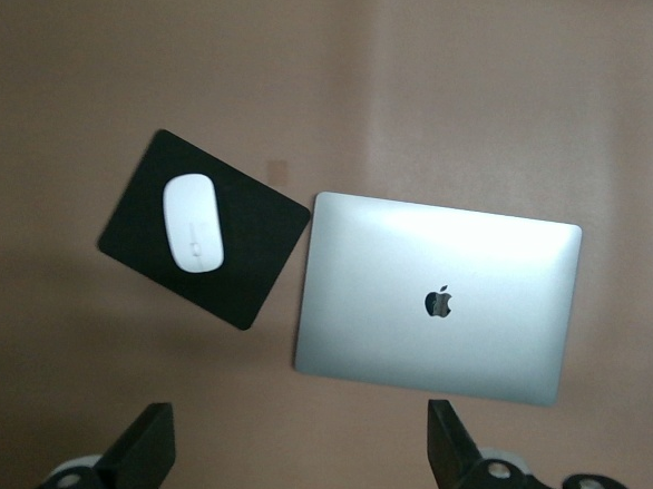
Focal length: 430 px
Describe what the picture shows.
A silver laptop lies on a brownish surface to the right of a white mouse on a black mouse pad, with two dark gripper fingers at the bottom edge.

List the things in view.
Laptop, mouse, mouse pad, gripper fingers

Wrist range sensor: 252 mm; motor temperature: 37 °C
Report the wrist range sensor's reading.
The wrist range sensor reads 252 mm.

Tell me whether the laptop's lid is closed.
Yes, it's closed.

depth from camera for the silver-grey laptop at pixel column 438, row 297
A rough figure will do. Say it as you would aloud.
Nineteen inches.

